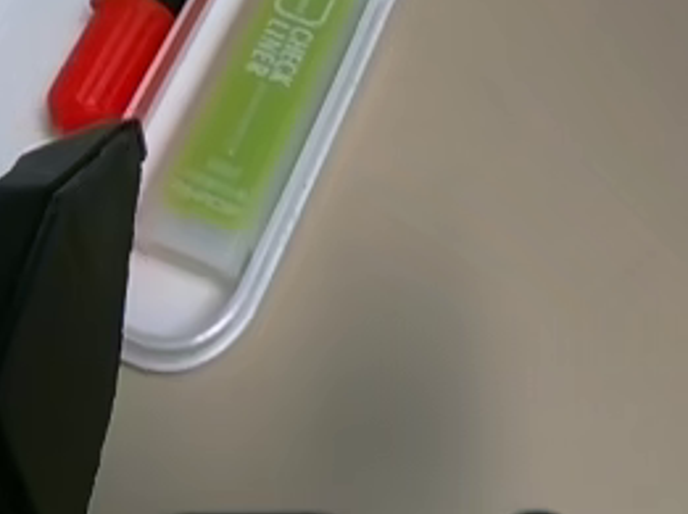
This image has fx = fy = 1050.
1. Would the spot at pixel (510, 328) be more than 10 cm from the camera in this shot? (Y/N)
Y
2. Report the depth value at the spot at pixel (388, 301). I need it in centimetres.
about 22.0 cm
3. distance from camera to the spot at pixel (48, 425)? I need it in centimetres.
about 9.2 cm
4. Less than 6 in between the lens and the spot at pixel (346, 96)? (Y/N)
N
